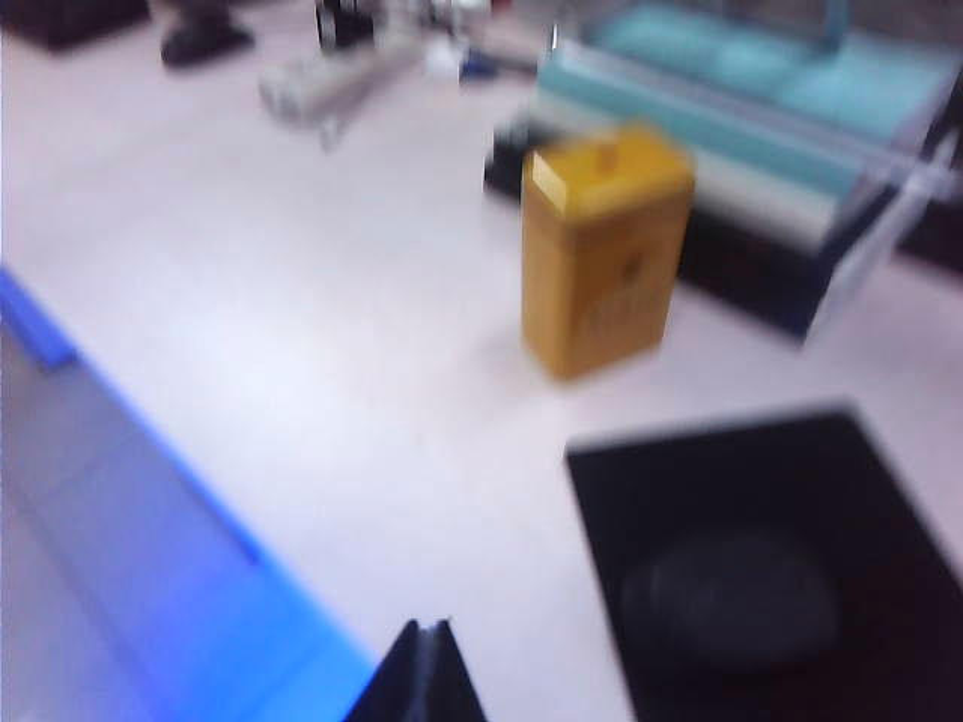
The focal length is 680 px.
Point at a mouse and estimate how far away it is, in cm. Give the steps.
Position in the image: (205, 33)
Opposite edges: (161, 48), (232, 23)
Size in the image = √((232 − 161)² + (48 − 23)²) = 75 px
True size ≈ 8.5 cm
Distance from the camera = focal length × true size ÷ size in the image = 680 × 8.5 ÷ 75 = 77.1 cm
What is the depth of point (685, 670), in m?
0.317
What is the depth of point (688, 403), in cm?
42.7
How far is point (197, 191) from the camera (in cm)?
61.1
